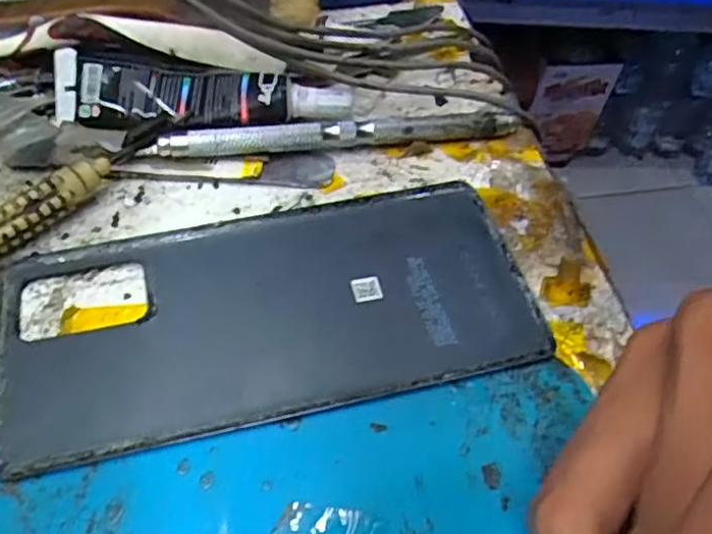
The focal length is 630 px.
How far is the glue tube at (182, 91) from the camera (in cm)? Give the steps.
Opposite edges: (52, 76), (349, 115)
True size ≈ 11.1 cm
Size in the image = √((349 − 52)² + (115 − 76)²) = 300 px
Distance from the camera = focal length × true size / size in the image = 630 × 11.1 / 300 = 23.3 cm
